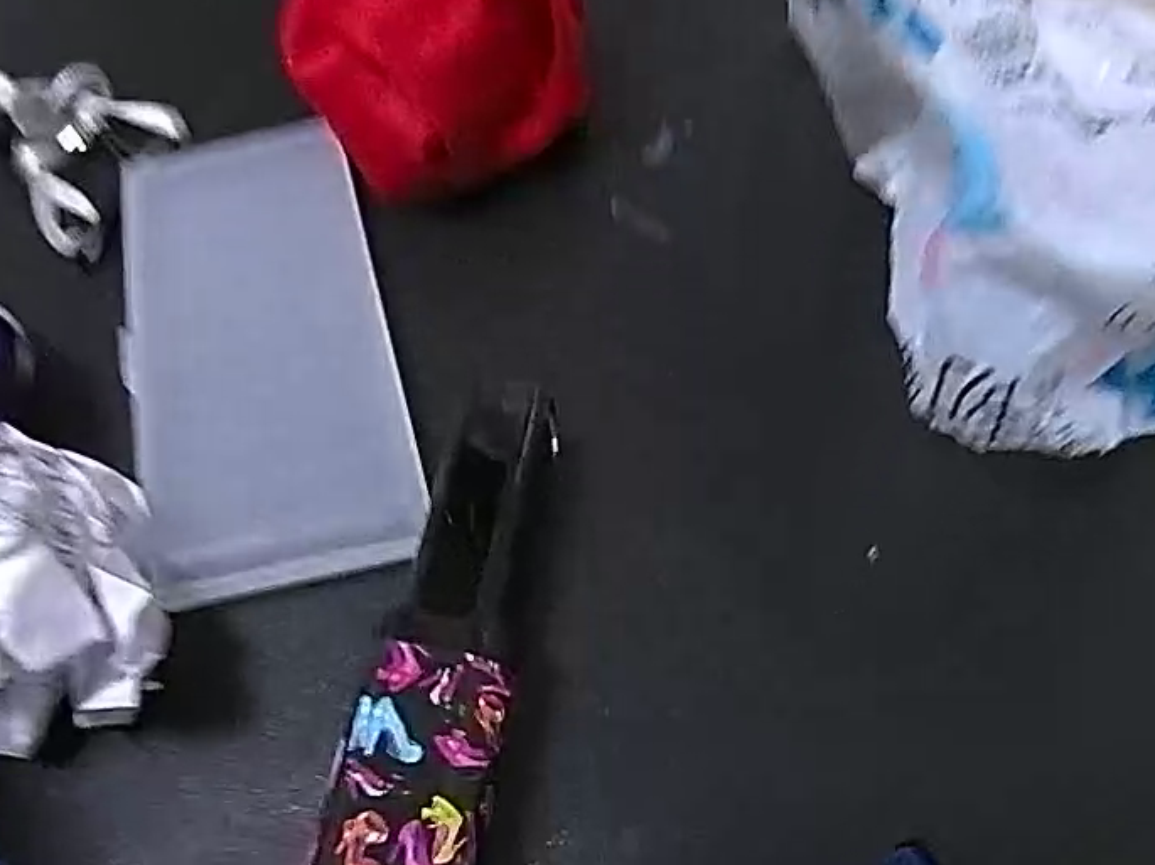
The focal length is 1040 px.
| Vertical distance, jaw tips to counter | 3 cm |
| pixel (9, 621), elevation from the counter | 4 cm |
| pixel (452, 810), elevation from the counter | 2 cm |
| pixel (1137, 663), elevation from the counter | 0 cm |
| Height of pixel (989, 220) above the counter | 6 cm |
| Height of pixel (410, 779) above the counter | 2 cm |
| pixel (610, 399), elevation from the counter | 0 cm |
